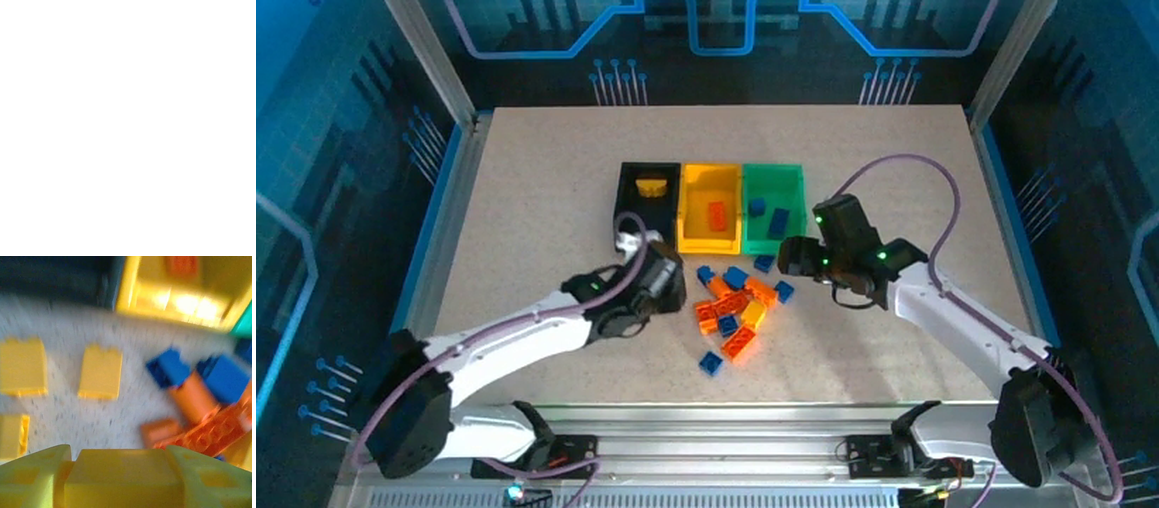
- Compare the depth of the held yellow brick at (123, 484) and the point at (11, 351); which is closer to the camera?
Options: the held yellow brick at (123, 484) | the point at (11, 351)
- the held yellow brick at (123, 484)
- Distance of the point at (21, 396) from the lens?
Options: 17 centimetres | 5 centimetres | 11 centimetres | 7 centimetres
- 17 centimetres
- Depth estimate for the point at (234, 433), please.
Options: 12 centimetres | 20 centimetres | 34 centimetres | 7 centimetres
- 20 centimetres
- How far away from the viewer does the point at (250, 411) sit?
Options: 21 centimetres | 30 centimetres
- 21 centimetres
